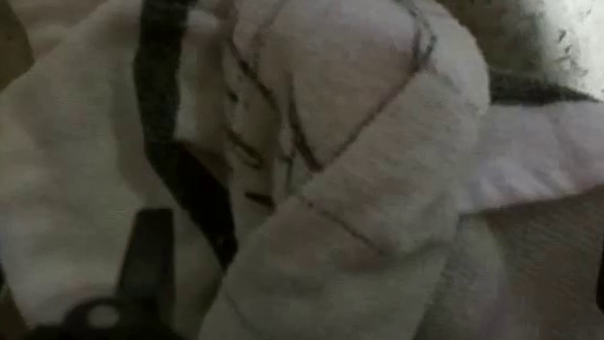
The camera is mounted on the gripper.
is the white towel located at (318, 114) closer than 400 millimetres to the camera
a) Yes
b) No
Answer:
a)
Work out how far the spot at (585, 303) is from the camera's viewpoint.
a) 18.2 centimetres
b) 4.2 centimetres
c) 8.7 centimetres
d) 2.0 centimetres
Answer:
a)
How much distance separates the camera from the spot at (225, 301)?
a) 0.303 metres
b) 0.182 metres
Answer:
b)
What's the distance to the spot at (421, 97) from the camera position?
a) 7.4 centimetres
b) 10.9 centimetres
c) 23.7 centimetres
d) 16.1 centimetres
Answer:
d)
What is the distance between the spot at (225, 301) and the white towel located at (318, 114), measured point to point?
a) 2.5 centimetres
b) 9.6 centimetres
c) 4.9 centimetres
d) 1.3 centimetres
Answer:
c)
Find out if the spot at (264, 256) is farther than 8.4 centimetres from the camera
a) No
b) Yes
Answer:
b)
